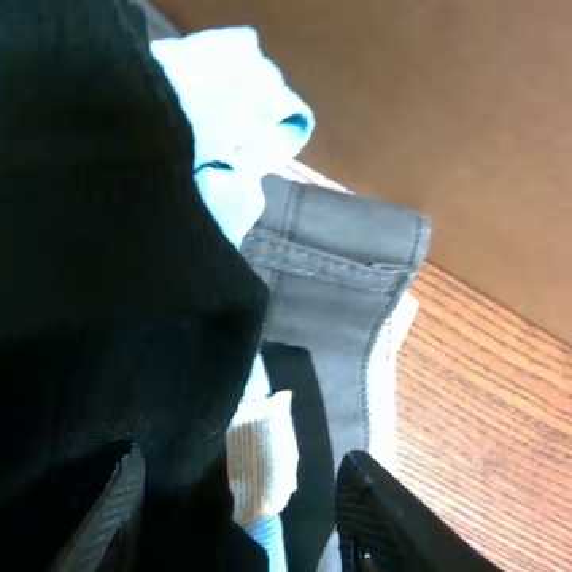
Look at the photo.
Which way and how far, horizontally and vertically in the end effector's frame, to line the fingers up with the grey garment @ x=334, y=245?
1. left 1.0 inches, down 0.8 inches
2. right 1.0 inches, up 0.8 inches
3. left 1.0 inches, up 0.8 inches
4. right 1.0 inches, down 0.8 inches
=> 2.
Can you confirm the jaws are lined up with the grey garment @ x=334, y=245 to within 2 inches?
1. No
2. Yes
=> 2.
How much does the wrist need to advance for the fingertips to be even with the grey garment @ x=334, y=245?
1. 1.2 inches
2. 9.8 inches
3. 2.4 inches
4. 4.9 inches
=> 3.
